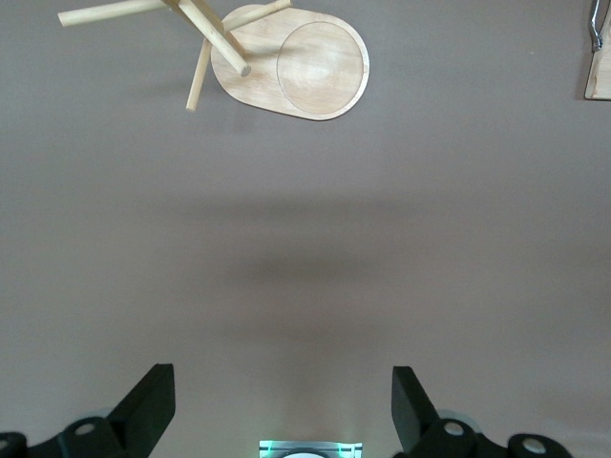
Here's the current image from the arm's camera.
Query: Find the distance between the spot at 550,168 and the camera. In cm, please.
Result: 54.5
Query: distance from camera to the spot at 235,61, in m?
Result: 0.262
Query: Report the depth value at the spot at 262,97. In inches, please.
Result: 20.4
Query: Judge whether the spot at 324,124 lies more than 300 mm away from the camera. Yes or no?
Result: yes
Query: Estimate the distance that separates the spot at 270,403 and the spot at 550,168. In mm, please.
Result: 602
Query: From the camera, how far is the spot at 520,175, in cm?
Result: 54.8
